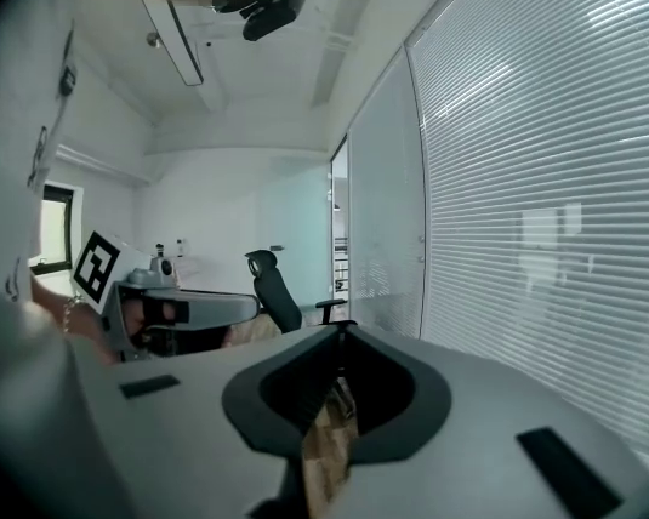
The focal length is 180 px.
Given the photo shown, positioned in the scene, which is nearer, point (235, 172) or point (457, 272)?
point (457, 272)

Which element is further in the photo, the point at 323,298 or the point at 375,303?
the point at 323,298

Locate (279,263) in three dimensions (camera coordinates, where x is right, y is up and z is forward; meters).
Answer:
(-0.643, -0.065, 2.618)

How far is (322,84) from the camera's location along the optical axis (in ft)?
6.62

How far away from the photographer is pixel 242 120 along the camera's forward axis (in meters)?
2.30

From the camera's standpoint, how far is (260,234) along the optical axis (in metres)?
2.53

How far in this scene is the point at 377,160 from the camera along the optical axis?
1144 mm

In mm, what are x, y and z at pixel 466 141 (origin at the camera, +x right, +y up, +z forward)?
(516, 430, 464)

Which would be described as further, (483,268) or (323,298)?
(323,298)

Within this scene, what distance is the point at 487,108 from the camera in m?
0.34

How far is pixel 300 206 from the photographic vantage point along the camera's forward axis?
2.59 m

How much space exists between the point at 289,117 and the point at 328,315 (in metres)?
2.95

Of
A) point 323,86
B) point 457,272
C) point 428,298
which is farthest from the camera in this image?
point 323,86

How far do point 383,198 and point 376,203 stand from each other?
0.11m

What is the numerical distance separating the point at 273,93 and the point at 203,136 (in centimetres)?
128.2

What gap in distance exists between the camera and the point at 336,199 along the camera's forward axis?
267.7cm

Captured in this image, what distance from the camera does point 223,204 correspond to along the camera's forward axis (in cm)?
239.8

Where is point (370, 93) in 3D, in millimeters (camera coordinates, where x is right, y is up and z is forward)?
(340, 1345, 1101)

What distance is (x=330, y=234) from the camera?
8.896ft

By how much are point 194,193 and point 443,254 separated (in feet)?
9.96

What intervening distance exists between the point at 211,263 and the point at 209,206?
0.80 metres

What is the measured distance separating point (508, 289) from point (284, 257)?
8.201 feet

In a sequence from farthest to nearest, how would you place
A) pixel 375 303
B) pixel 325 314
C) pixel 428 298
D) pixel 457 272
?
pixel 325 314
pixel 375 303
pixel 428 298
pixel 457 272
